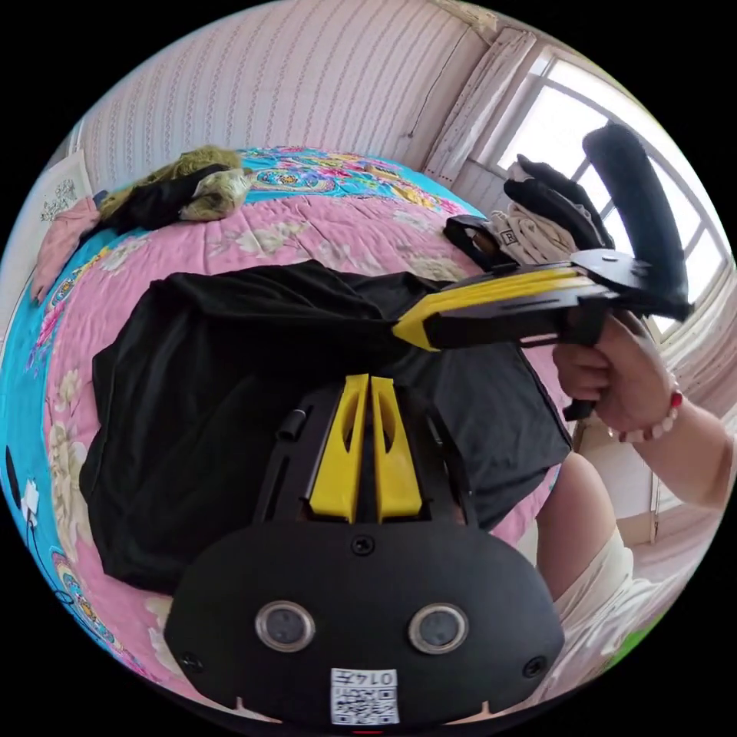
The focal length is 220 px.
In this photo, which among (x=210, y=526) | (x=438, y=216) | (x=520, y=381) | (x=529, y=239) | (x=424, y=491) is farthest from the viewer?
(x=438, y=216)

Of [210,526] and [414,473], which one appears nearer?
[414,473]

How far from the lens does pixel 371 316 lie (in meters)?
0.28

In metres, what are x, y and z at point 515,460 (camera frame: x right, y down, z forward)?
(0.204, 0.119, 0.252)

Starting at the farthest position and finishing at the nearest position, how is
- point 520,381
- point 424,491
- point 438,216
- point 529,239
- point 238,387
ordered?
point 438,216, point 529,239, point 520,381, point 238,387, point 424,491

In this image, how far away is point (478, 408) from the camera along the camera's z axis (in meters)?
0.28

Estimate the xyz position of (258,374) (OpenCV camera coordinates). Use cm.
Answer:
(-11.3, -0.2, 19.9)

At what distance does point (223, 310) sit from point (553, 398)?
602 mm

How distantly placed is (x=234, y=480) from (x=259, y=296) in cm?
21.0

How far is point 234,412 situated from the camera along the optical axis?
6.88 inches

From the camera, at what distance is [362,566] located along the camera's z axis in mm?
41

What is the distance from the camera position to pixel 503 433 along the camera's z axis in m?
0.27

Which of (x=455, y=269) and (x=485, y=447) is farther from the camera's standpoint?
(x=455, y=269)

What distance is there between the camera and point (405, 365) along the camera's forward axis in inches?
10.95

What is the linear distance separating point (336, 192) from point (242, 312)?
615 mm

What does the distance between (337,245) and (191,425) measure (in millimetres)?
389

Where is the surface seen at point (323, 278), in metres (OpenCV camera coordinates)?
(-0.067, -0.137, 0.281)

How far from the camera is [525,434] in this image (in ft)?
0.93

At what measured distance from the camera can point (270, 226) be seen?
354 mm

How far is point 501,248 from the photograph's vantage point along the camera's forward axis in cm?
49.6

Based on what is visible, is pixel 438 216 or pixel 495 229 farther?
pixel 438 216

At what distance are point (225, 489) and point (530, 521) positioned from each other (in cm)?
41.0

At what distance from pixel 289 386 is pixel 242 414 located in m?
0.05
